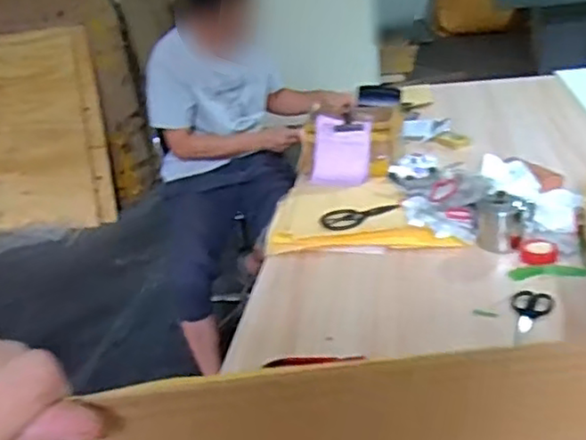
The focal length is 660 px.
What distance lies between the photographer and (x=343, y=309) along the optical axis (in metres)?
1.17

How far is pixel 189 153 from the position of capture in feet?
6.39

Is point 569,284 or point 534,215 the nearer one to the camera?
point 569,284

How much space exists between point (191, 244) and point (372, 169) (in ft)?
2.34

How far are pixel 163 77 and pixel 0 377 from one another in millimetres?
1669

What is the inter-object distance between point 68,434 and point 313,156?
1379mm

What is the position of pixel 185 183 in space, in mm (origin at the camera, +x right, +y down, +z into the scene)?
(-325, -110, 2000)

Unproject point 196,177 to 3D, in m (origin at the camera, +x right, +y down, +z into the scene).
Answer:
(-0.293, -0.129, 2.002)

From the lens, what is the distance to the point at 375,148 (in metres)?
1.54

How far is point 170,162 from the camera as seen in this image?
77.21 inches

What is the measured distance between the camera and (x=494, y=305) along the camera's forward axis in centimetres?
111.8

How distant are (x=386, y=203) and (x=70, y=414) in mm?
1203

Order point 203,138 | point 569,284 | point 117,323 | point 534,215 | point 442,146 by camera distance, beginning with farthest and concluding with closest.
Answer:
point 117,323 → point 203,138 → point 442,146 → point 534,215 → point 569,284

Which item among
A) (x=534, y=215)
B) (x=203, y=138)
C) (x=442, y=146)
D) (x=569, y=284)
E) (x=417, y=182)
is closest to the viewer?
(x=569, y=284)

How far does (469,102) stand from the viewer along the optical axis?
1962 millimetres

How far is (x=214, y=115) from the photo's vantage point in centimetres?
188.9

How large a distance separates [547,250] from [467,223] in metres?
0.16

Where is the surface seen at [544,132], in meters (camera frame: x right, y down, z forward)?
(0.654, -0.228, 1.723)

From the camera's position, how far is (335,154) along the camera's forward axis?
1568 mm

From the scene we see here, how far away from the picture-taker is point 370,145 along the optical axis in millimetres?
1536

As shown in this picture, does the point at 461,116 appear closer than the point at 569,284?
No

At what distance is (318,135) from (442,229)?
1.349 ft

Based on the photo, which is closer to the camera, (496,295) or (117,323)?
(496,295)
